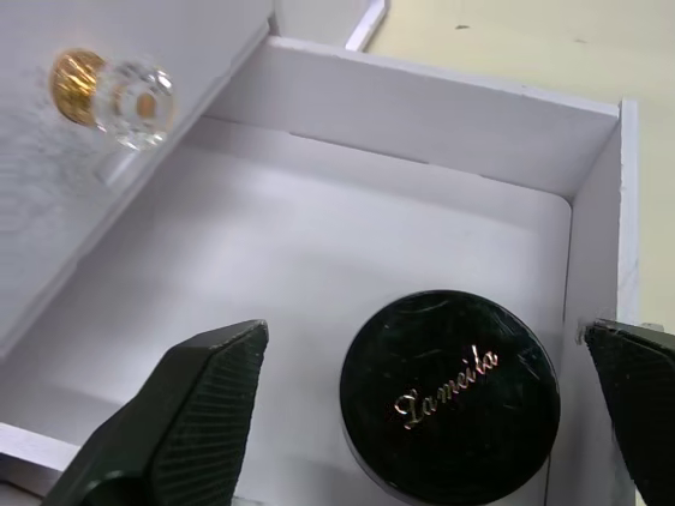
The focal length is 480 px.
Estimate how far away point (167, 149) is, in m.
0.115
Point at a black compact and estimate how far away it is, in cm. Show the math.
Position in the image: (449, 396)
Opposite edges: (342, 417), (557, 381)
Size in pixels = √((557 - 342)² + (417 - 381)²) = 218 px
Real size ≈ 4.5 cm
Depth = focal length · real size / size in pixels = 480 · 4.5 / 218 = 9.9 cm
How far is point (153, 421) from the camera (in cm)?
6.0
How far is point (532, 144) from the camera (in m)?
0.157
